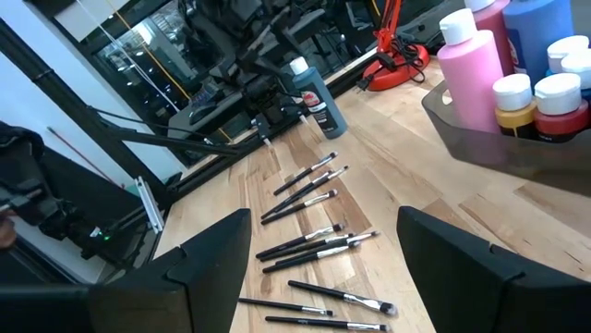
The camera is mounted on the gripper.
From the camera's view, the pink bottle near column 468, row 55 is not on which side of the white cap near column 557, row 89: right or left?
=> right
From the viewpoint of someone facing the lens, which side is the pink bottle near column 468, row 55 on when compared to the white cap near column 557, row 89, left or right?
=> right
